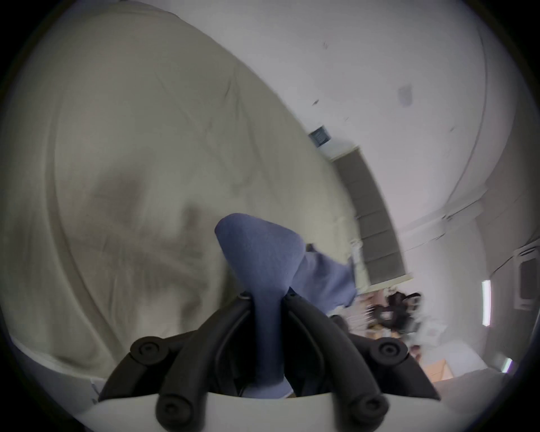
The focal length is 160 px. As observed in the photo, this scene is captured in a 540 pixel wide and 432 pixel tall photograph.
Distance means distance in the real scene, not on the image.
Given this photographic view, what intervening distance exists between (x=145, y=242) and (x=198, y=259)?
6.1cm

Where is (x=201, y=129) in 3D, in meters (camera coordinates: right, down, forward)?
(-0.118, -0.148, 0.230)

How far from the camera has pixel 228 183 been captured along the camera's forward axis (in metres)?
0.25

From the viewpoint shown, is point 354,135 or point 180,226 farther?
point 354,135

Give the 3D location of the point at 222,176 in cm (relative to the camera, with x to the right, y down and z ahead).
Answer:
(-7.6, -6.3, 24.0)

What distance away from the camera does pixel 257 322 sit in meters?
0.08

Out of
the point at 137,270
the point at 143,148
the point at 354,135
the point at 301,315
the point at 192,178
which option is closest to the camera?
the point at 301,315

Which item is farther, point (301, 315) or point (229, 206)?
point (229, 206)

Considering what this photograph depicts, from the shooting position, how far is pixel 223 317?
6.6 centimetres

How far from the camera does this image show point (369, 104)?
88.4 centimetres

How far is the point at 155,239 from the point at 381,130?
1639 mm

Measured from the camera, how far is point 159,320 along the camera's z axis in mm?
102

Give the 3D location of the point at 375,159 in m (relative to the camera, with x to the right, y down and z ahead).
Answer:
(0.976, -0.535, 1.215)

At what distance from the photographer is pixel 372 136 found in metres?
1.13

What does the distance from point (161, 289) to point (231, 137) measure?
29.0 centimetres

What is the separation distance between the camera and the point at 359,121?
102.3 cm

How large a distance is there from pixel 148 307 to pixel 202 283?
0.211 ft

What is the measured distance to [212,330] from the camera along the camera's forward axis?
5.5cm

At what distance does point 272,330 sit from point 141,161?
19.9 cm

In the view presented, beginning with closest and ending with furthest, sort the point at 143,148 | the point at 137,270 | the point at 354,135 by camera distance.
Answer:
1. the point at 137,270
2. the point at 143,148
3. the point at 354,135

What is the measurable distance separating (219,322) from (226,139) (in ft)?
1.00

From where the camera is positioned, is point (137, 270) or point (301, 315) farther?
point (137, 270)

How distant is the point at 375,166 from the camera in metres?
1.22
